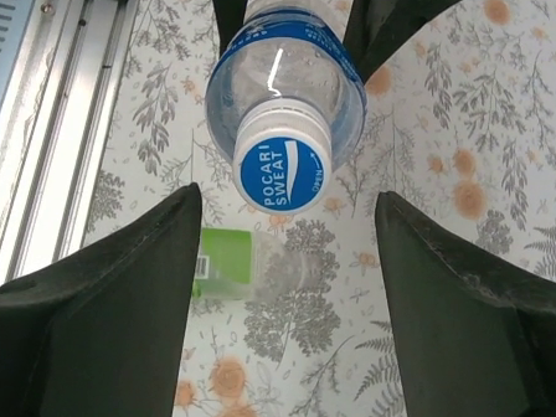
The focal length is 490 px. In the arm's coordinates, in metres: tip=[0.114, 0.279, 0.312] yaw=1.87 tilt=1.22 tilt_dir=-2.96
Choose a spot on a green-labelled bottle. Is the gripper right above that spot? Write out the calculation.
Green-labelled bottle: pixel (227, 258)
Where the gripper would land: (288, 201)
Offset right in the picture ≈ 0.032 m (measured parallel to the ground, though from here the point appears left of the landing spot)
Offset up in the picture ≈ 0.004 m
Picture right, in the arm's axes = (cos(yaw), sin(yaw)) = (cos(1.87), sin(1.87)) = (-0.295, 0.956)
Picture up, in the arm's axes = (-sin(yaw), cos(yaw)) = (-0.956, -0.295)
Move = offset right · picture right + offset up · picture up = 0.032 · (-0.295, 0.956) + 0.004 · (-0.956, -0.295) = (-0.013, 0.029) m
New position = tip + move = (0.114, 0.279) + (-0.013, 0.029) = (0.101, 0.308) m
Length of the move = √((-0.013)² + 0.029²) = 0.032 m
Lined up (within 0.02 m)? 0.032 ≥ 0.02, so no
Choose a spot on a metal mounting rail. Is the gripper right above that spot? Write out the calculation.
Metal mounting rail: pixel (19, 91)
Where the gripper would land: (288, 201)
Offset right in the picture ≈ -0.148 m
Offset up in the picture ≈ 0.143 m
Picture right, in the arm's axes = (cos(yaw), sin(yaw)) = (cos(1.87), sin(1.87)) = (-0.295, 0.956)
Picture up, in the arm's axes = (-sin(yaw), cos(yaw)) = (-0.956, -0.295)
Move = offset right · picture right + offset up · picture up = -0.148 · (-0.295, 0.956) + 0.143 · (-0.956, -0.295) = (-0.093, -0.184) m
New position = tip + move = (0.114, 0.279) + (-0.093, -0.184) = (0.021, 0.095) m
Length of the move = √((-0.093)² + (-0.184)²) = 0.206 m
Lined up (within 0.02 m)? 0.206 ≥ 0.02, so no
